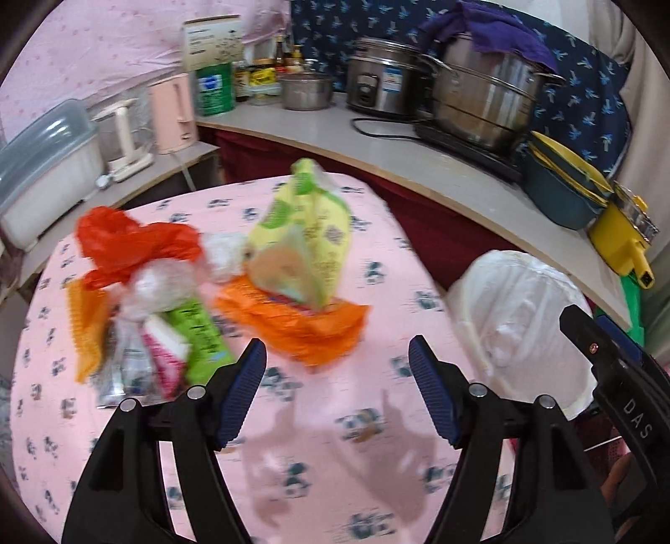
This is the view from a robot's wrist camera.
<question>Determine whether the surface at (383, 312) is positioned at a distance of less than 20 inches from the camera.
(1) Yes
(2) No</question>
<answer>1</answer>
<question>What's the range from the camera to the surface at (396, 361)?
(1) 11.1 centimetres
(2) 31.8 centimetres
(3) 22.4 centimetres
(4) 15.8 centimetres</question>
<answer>3</answer>
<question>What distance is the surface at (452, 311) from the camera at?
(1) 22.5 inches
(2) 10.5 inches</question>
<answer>2</answer>
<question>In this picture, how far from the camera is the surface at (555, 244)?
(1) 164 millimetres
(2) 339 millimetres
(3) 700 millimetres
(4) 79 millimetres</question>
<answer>2</answer>
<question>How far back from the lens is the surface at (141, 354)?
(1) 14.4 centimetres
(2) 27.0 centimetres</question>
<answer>1</answer>
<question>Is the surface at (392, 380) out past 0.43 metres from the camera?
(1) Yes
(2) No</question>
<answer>2</answer>
